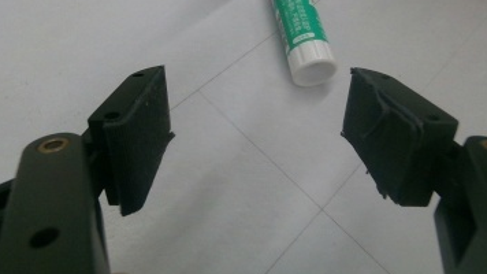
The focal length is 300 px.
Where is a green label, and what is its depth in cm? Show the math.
Pixel: (294, 10)
Endpoints: (277, 16), (312, 4)
Apparent size = √((312 − 277)² + (16 − 4)²) = 37 px
Actual size ≈ 2.1 cm
Depth = focal length × actual size / apparent size = 300 × 2.1 / 37 = 17.0 cm
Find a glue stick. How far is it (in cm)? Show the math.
Pixel: (309, 55)
Endpoints: (278, 23), (316, 11)
Apparent size = √((316 − 278)² + (23 − 11)²) = 40 px
Actual size ≈ 2.3 cm
Depth = focal length × actual size / apparent size = 300 × 2.3 / 40 = 17.2 cm
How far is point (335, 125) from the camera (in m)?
0.165
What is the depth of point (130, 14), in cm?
19.9
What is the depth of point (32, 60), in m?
0.178
